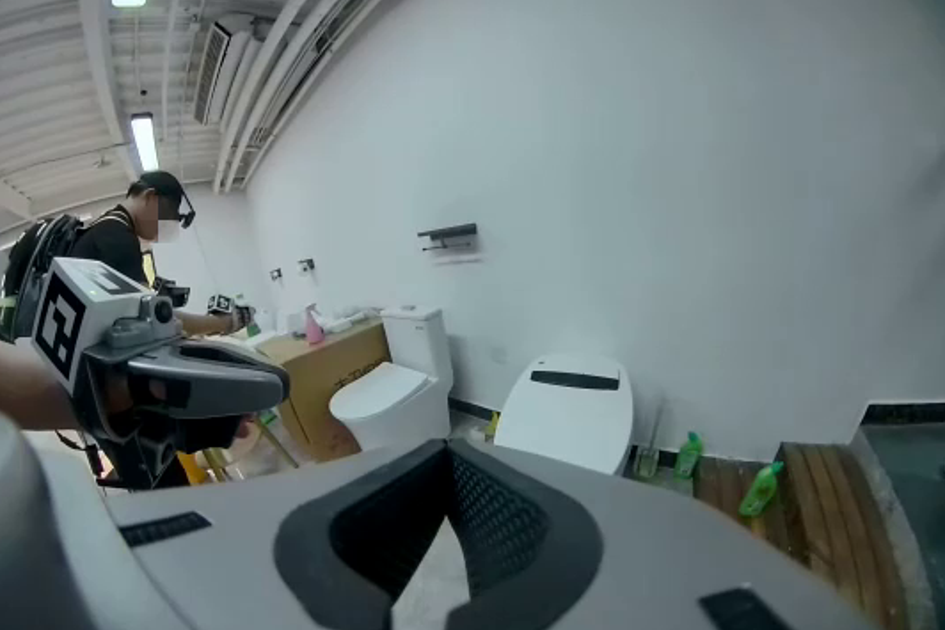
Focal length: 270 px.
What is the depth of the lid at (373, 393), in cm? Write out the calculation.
True size: about 44.7 cm
Edges: (337, 416), (413, 369)
Size in pixels = sqrt((413 - 337)^2 + (416 - 369)^2) = 89 px
Depth = focal length * true size / size in pixels = 270 * 44.7 / 89 = 135.6 cm
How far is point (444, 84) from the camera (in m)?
1.10
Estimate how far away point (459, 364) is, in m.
1.61
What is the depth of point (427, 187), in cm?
136.8
